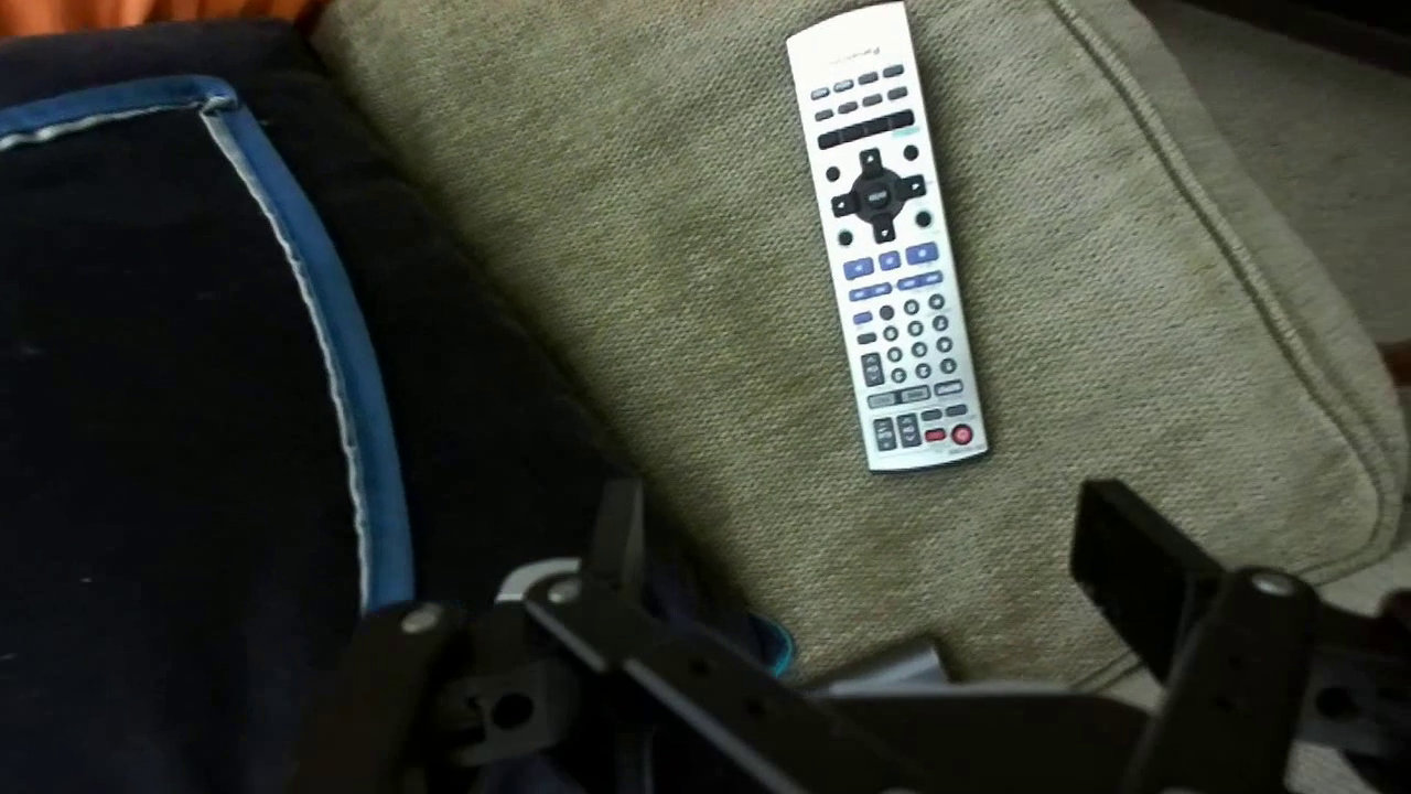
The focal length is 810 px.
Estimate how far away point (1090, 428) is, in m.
0.334
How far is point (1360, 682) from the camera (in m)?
0.110
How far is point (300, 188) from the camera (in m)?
0.304
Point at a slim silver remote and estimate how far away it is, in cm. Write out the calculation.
Pixel: (890, 247)
Edges: (827, 251), (947, 228)
Apparent span = sqrt((947 - 827)**2 + (251 - 228)**2) = 122 px
True span ~ 5.0 cm
Depth = focal length * true span / apparent span = 810 * 5.0 / 122 = 33.2 cm
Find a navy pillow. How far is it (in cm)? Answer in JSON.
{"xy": [165, 364], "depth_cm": 24.5}
